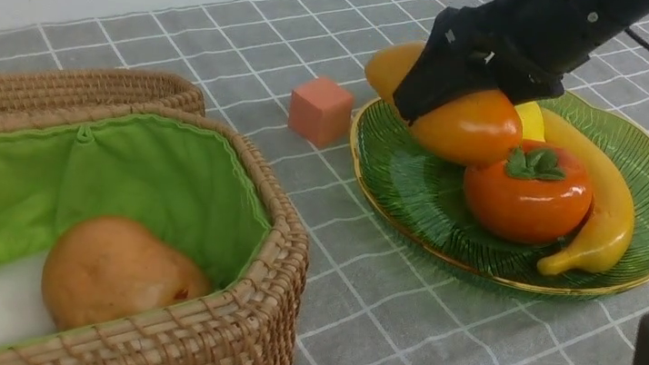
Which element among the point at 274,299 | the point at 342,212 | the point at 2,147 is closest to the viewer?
the point at 274,299

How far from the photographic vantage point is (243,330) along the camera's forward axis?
35.4cm

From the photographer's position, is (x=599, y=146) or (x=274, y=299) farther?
(x=599, y=146)

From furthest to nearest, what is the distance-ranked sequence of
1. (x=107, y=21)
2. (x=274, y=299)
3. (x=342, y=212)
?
(x=107, y=21)
(x=342, y=212)
(x=274, y=299)

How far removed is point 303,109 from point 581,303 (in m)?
0.26

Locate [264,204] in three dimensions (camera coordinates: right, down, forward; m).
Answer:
(-0.030, 0.011, 0.411)

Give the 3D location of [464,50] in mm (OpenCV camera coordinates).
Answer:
(94, -88, 540)

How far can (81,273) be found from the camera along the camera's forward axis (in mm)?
394

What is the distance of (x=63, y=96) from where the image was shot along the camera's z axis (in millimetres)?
610

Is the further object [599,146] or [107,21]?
[107,21]

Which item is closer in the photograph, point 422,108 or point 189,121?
point 189,121

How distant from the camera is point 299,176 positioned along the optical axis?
63.8 cm

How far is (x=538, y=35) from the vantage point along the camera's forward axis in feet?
1.65

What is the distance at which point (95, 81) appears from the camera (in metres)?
0.63

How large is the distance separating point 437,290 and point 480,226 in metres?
0.07

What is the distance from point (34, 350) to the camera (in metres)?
0.32

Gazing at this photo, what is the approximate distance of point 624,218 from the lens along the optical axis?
0.56 m

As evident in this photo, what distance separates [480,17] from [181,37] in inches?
14.08

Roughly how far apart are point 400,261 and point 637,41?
1.523 ft

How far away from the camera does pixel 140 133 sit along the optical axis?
0.46m

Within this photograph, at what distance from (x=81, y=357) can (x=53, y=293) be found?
0.270ft

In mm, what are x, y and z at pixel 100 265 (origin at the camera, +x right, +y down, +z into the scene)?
(-104, 39, 393)

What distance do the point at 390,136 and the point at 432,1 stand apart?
32.7 cm
